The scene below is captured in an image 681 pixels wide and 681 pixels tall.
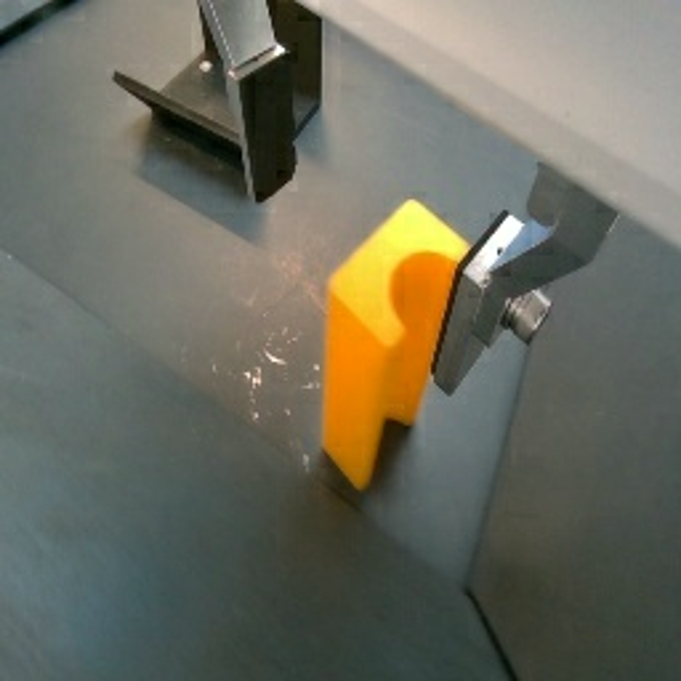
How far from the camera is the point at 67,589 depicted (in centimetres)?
11.2

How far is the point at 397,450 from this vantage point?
22.3cm

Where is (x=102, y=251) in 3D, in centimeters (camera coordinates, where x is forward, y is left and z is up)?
(27.8, 15.5, 4.5)

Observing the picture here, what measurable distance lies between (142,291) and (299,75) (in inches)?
7.38

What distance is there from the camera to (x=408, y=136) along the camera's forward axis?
34.2 cm

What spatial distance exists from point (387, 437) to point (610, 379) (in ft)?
0.361

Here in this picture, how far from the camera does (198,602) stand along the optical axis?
0.408ft

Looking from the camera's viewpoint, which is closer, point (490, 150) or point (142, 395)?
point (142, 395)

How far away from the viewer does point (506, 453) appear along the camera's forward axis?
214 millimetres

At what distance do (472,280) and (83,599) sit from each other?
0.408 feet

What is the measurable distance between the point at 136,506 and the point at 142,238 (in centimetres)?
18.3

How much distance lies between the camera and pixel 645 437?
169 millimetres

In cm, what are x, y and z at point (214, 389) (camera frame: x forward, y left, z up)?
(23.6, 6.7, -2.1)

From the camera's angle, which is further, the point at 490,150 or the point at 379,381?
the point at 490,150

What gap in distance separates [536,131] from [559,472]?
0.156 meters

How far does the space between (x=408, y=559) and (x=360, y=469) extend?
37mm

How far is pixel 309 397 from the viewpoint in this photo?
9.27 inches

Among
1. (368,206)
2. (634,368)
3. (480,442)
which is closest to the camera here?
(634,368)

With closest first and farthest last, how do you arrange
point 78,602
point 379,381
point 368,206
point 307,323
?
point 78,602 → point 379,381 → point 307,323 → point 368,206

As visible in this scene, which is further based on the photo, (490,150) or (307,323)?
(490,150)

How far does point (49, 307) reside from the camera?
0.227 meters

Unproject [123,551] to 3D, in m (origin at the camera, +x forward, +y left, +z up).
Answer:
(0.127, 0.064, -0.049)

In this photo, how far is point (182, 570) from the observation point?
130mm
